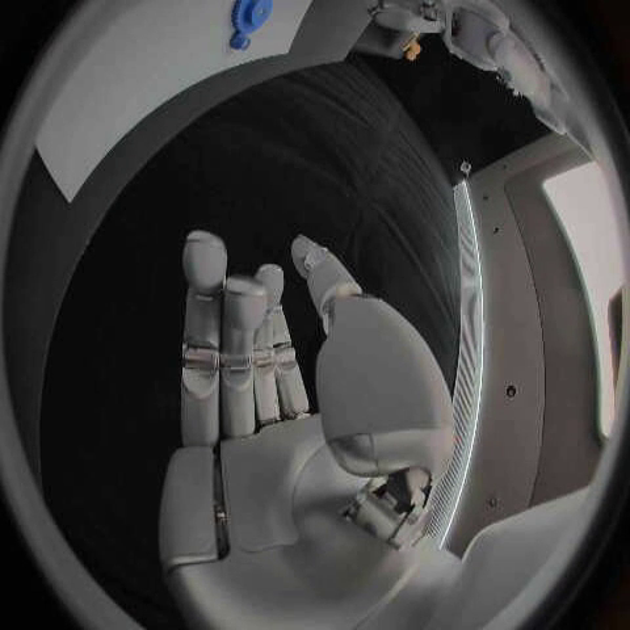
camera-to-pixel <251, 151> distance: 59cm
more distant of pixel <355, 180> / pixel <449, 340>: pixel <449, 340>
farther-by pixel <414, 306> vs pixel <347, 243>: 21cm
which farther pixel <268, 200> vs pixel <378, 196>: pixel <378, 196>
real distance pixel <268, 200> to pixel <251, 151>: 20cm
